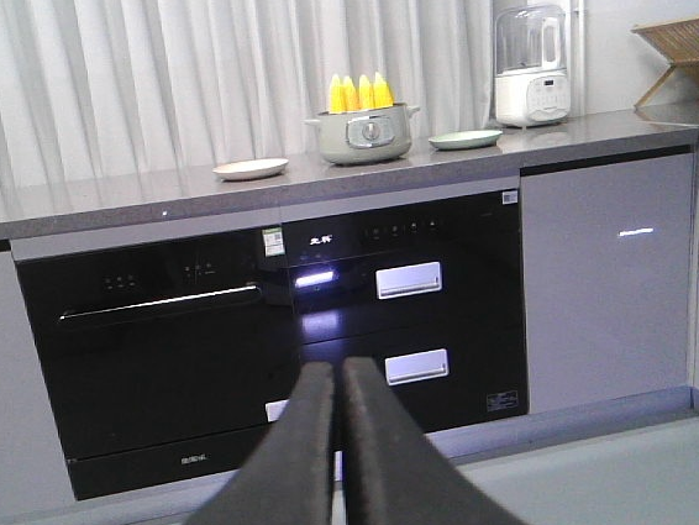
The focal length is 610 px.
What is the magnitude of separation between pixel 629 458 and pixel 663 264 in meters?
0.504

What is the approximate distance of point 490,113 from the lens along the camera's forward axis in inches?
80.84

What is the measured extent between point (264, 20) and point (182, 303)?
0.961 m

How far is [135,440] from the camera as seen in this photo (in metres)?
1.479

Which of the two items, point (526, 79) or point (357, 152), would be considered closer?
point (357, 152)

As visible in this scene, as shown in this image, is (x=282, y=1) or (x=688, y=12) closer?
(x=282, y=1)

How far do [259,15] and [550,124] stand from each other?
95.7 centimetres

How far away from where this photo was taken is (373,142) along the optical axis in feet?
4.879

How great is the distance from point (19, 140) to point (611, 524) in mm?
1877

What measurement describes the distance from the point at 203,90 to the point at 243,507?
6.442 feet

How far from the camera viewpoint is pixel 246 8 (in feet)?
6.023

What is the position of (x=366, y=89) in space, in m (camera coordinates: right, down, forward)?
(0.044, -0.464, 1.646)

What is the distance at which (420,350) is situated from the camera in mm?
1571

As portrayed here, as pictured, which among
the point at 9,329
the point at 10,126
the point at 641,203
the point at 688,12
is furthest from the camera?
the point at 688,12

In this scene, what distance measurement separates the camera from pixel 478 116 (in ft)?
6.812

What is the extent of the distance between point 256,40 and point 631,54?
1.264 metres

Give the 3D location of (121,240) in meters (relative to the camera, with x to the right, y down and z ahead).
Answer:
(-0.504, -0.049, 1.352)

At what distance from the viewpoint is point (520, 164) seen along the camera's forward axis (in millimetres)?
1472

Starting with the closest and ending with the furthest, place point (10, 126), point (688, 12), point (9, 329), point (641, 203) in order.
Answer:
point (9, 329) < point (641, 203) < point (10, 126) < point (688, 12)

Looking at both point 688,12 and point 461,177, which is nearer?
point 461,177

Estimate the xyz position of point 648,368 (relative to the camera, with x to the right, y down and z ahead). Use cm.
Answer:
(81.0, 28.7, 171.2)

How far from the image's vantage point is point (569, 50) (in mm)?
2064

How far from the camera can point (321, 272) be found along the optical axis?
1462 millimetres
